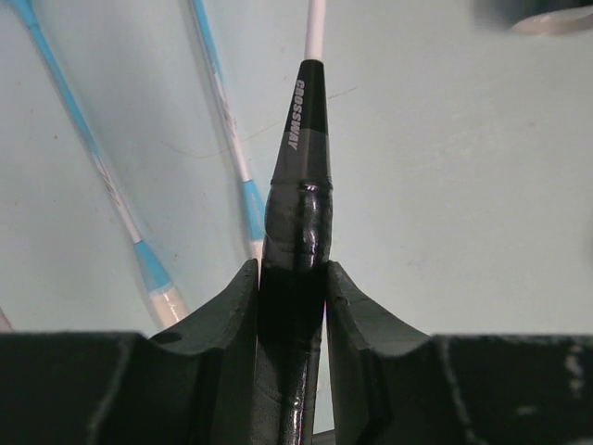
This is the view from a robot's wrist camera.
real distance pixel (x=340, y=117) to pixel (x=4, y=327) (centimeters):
40.1
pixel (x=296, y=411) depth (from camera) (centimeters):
13.1
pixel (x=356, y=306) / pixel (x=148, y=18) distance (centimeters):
28.8
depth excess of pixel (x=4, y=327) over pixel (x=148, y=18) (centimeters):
9.4
